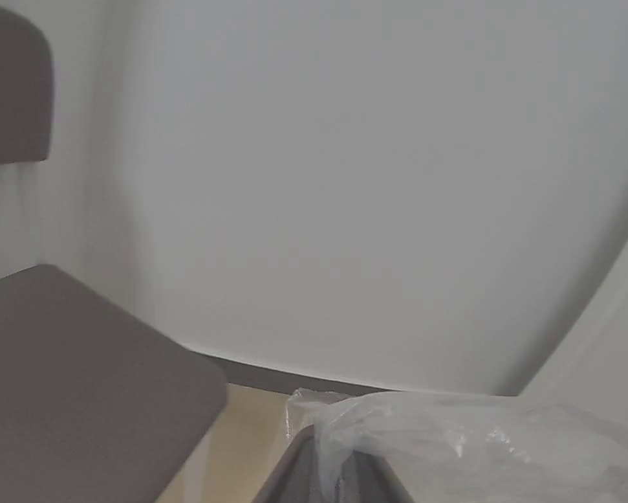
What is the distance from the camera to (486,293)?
0.782 m

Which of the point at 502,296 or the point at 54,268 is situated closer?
the point at 54,268

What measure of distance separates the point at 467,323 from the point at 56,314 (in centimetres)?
87.4

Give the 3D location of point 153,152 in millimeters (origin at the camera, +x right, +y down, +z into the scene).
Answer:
(-314, -194, 613)

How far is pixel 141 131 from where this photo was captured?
0.594 meters

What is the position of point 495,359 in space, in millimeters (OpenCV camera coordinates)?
(542, 322, 896)

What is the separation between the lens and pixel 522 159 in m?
0.628

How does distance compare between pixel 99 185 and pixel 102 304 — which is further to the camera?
pixel 99 185

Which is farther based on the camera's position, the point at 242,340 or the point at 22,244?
the point at 242,340

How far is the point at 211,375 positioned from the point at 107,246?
0.495m

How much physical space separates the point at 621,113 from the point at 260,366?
1.103 m

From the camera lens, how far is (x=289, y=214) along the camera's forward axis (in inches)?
26.82

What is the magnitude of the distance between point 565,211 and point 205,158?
0.813m

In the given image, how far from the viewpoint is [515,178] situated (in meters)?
0.646

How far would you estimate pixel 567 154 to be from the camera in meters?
0.617

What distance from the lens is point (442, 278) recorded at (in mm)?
760

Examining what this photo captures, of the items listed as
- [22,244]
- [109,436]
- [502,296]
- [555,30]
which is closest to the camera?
[109,436]

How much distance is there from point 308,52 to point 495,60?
1.164 ft

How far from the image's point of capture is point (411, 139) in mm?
615

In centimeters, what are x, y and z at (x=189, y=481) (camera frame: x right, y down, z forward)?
(-22.0, 39.6, 49.4)

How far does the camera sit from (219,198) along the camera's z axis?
662 mm

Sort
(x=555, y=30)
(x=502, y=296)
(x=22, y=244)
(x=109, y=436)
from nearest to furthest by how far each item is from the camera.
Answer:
1. (x=109, y=436)
2. (x=22, y=244)
3. (x=555, y=30)
4. (x=502, y=296)

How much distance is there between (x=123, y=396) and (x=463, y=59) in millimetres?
738
